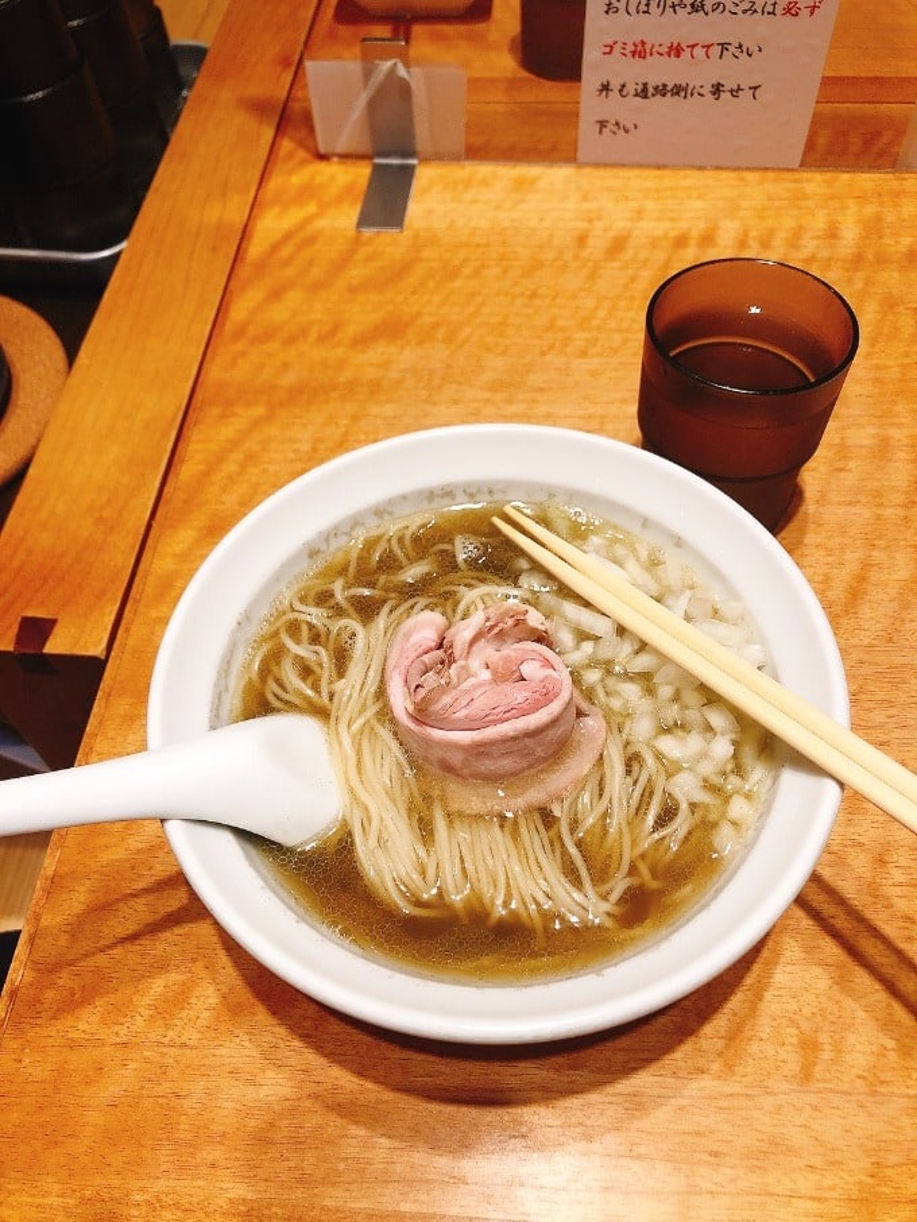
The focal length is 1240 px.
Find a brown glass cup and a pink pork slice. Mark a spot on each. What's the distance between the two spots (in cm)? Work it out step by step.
Brown glass cup: at (743, 375), depth ≈ 44.5 cm
Pink pork slice: at (491, 703), depth ≈ 36.7 cm
Difference across the image ≈ 14.5 cm
Depth difference = 44.5 − 36.7 = 7.8 cm
Distance = √(difference across the image² + depth difference²) = √(14.5² + 7.8²) = 16.5 cm
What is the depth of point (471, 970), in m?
0.341
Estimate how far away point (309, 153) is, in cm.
58.7
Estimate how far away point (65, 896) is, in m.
0.379
